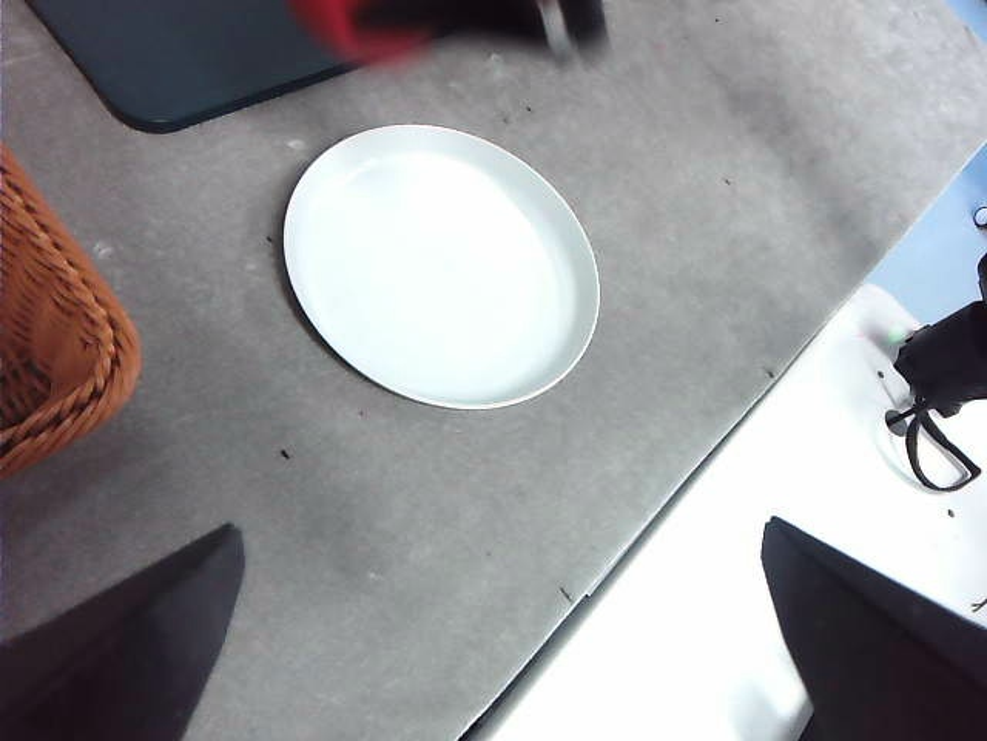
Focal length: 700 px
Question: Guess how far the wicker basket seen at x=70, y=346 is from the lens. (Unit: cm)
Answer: About 28.4 cm.

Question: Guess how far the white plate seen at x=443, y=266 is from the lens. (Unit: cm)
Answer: About 41.6 cm.

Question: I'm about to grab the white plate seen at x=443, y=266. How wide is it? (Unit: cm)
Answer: About 18.7 cm.

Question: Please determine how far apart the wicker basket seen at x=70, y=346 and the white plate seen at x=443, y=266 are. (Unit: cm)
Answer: About 19.9 cm.

